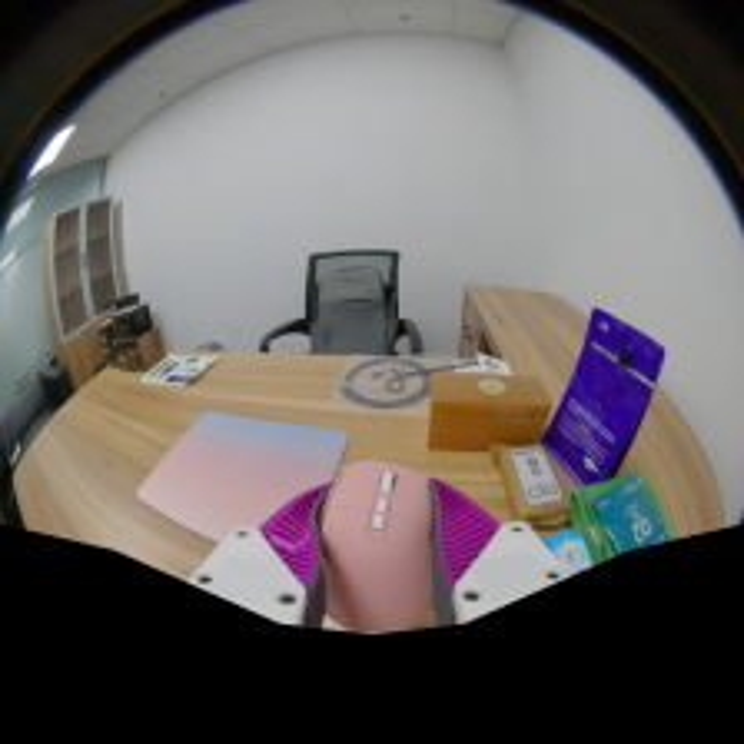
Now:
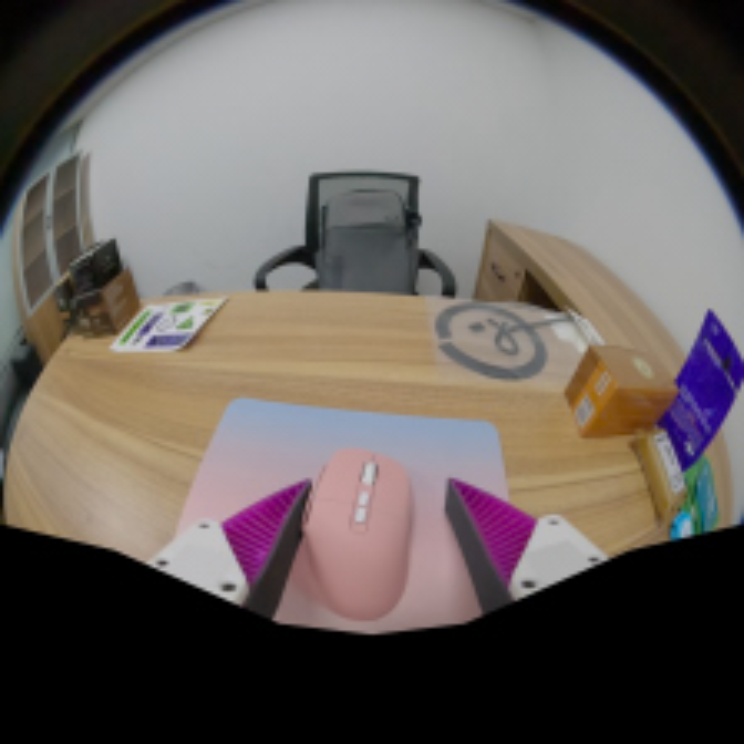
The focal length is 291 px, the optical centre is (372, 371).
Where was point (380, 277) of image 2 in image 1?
[361, 344]
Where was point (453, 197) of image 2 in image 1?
[442, 266]
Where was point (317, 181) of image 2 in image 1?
[314, 260]
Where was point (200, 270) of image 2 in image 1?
[225, 333]
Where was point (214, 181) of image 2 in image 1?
[235, 253]
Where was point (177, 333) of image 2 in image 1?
[188, 375]
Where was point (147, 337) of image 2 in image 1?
[167, 375]
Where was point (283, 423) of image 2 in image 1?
[227, 424]
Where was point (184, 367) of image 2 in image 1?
[185, 394]
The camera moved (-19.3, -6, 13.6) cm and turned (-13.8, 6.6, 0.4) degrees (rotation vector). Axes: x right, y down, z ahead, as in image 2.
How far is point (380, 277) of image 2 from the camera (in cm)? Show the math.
Same point in image 1: (361, 344)
Lens distortion: small
With the camera's turn undone = (361, 344) rotated by (13.8, -6.6, -0.4) degrees = (325, 270)
Disparity in x = 325 - 380 = -55 px
Pixels from centre = 325 - 372 = -47 px
Depth = (focal length * move right - pixels from centre * move ahead) / disparity = (291 * (-19.3) - (-47) * 13.6) / (-55) = (-5616.3 - (-639.2)) / (-55) = -4977.1 / (-55) = 90.5 cm
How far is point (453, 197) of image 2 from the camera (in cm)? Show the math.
Same point in image 1: (442, 266)
Lens distortion: too large to triangulate
Depth ~ 123.9 cm
